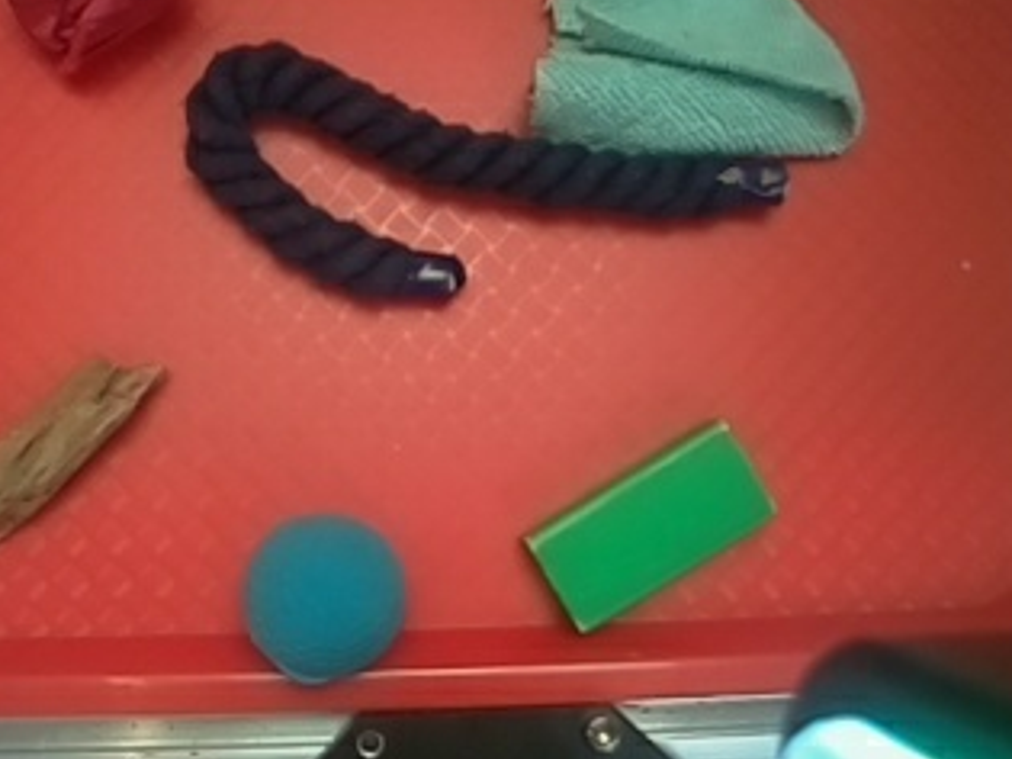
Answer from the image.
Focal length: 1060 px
If the picture were reflected across its vertical centre line, is the blue ball then to the left or right of the wood chip seen at (62, 448)?
Left.

Spin the picture a full turn in its own plane. Which side of the blue ball is the wood chip seen at (62, 448) on then, right or left?
Left.

From the viewpoint of someone looking back toward the camera, is the light green cloth seen at (689, 40) on their right or left?
Left.

Suppose the photo is turned upside down. Does the wood chip seen at (62, 448) end up nearer the bottom than the blue ball?
Yes.

